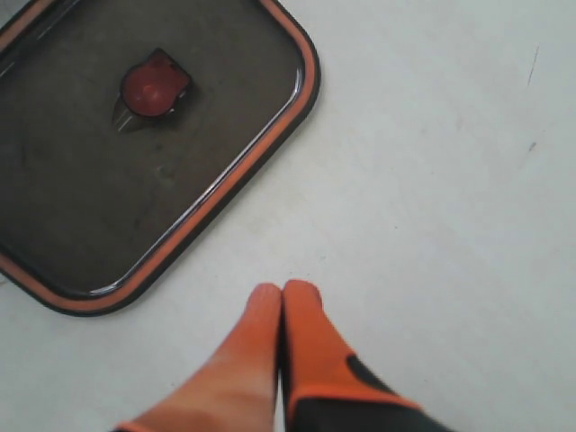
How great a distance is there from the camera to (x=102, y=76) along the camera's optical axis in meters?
0.262

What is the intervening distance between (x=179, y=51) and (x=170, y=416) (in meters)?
0.245

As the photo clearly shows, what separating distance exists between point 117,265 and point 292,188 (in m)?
0.116

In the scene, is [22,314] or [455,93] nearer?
[22,314]

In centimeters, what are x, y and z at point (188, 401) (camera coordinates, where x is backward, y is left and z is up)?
(-6.5, 1.4, -3.0)

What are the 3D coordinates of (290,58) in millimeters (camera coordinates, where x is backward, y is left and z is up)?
(-281, -2, 88)

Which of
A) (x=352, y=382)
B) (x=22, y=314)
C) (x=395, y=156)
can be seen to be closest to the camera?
(x=352, y=382)

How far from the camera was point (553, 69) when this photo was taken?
319mm

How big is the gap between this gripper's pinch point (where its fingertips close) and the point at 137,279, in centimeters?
16.4

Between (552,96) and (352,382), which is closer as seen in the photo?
(352,382)

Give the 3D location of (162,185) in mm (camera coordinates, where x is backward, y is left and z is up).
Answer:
(-269, 75, 6)

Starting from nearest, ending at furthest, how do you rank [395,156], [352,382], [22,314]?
1. [352,382]
2. [22,314]
3. [395,156]

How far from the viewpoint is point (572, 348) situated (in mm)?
330

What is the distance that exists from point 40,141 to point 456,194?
0.267 metres

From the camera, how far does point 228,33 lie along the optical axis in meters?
0.275

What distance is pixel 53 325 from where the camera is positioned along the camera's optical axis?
26.2 centimetres

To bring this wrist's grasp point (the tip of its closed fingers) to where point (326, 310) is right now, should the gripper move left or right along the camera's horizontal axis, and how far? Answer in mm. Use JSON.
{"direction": "right", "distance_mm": 27}

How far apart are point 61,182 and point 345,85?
7.24 inches

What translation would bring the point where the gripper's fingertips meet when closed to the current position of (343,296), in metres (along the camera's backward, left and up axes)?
(-0.176, -0.038, -0.035)

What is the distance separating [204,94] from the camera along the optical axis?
0.896 ft

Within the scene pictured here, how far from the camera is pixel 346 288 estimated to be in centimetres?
29.6

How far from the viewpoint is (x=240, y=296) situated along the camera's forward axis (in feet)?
0.928

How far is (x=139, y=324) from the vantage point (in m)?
0.271

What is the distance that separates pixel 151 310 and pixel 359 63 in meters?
0.206

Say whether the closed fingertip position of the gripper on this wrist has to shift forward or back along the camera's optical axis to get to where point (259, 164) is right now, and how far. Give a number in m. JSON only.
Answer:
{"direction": "forward", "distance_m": 0.157}

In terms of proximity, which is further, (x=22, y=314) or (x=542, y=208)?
(x=542, y=208)

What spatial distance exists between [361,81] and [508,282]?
177 millimetres
